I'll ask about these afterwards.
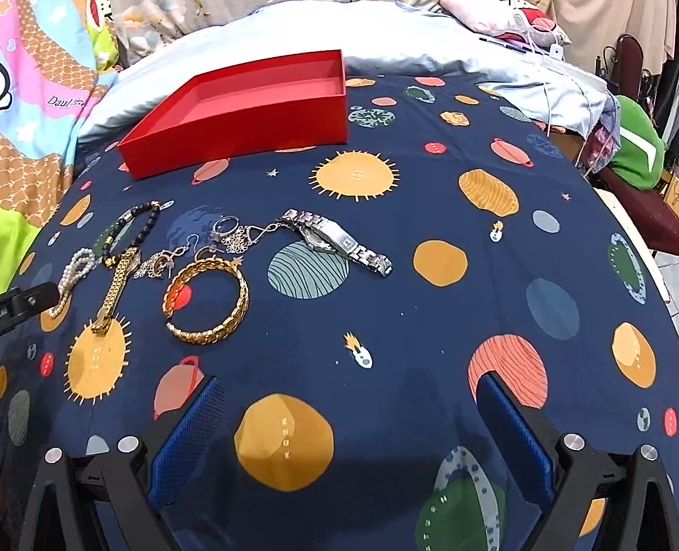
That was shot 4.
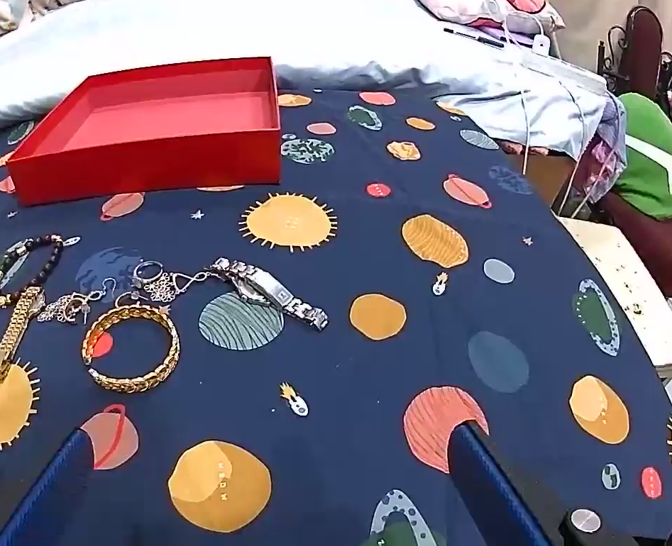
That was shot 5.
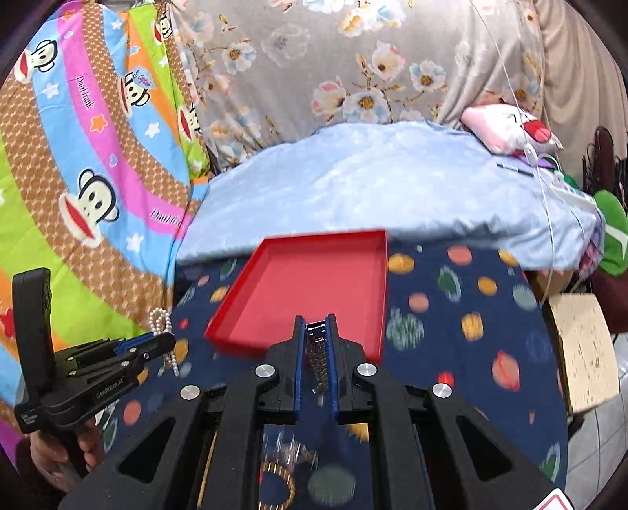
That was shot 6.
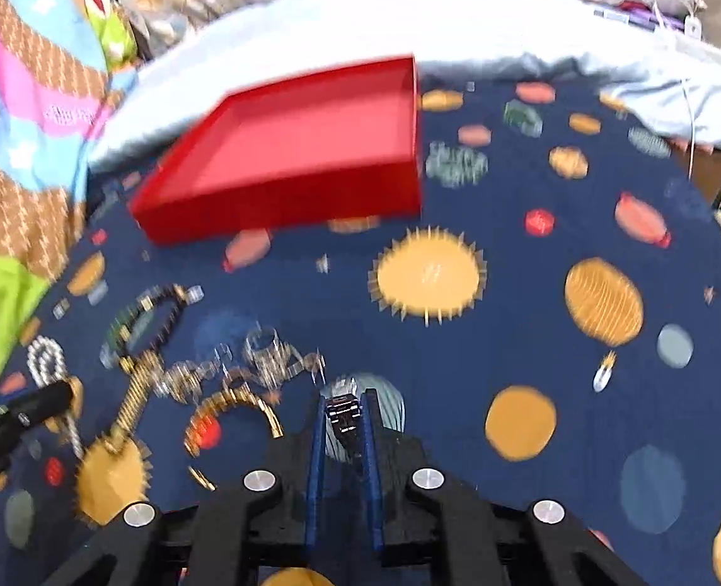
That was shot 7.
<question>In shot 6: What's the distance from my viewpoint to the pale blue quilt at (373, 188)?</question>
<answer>about 57.0 cm</answer>
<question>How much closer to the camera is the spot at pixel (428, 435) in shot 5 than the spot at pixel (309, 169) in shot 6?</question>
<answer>58.4 cm</answer>
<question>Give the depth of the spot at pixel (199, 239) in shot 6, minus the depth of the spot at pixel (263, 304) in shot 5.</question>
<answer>31.5 cm</answer>
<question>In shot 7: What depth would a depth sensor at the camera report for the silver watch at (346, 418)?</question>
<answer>about 12.5 cm</answer>
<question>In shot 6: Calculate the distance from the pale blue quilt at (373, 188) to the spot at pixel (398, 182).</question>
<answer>about 7.4 cm</answer>
